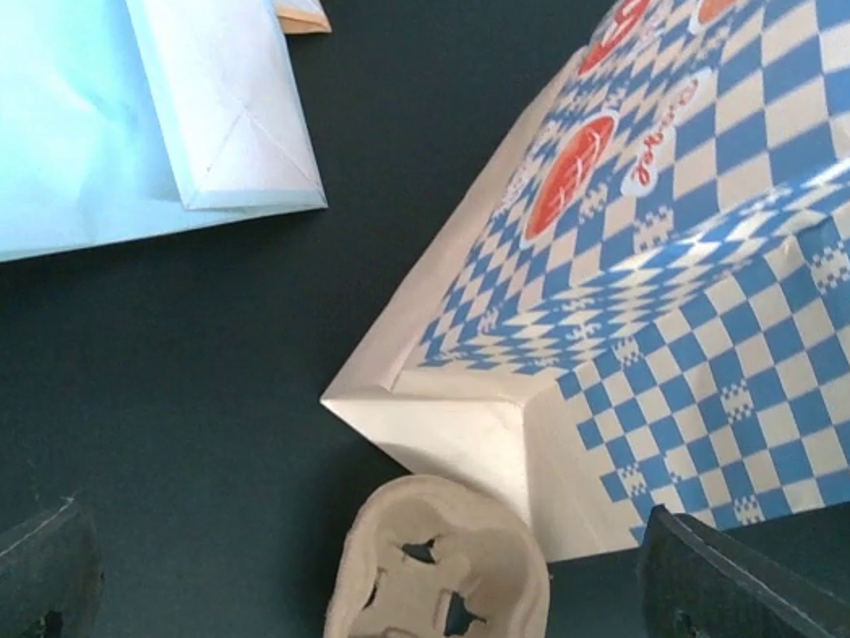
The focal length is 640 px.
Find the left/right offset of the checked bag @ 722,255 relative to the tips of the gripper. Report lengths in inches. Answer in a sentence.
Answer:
The lateral shift required before the jaws line up with the checked bag @ 722,255 is 4.0 inches right.
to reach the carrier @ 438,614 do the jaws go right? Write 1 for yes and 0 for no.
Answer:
1
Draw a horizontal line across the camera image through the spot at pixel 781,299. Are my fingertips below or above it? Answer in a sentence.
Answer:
In the camera image, the fingertips are below the spot at pixel 781,299.
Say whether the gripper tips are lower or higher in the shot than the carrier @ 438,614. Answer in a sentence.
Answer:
In the shot, the gripper tips appear higher than the carrier @ 438,614.
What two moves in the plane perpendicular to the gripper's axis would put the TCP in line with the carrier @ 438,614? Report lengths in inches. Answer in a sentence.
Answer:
The alignment correction needed for the carrier @ 438,614 in the gripper frame is 1.3 inches right and 8.0 inches down.
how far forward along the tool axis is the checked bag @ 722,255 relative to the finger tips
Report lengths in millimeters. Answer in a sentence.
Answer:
Counting only the direction the gripper points, the checked bag @ 722,255 is ahead of the jaw tips by 105 millimeters.
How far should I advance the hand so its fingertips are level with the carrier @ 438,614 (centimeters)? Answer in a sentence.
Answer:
In the gripper's forward direction, the gap from the tips to the carrier @ 438,614 measures 15.6 centimeters.
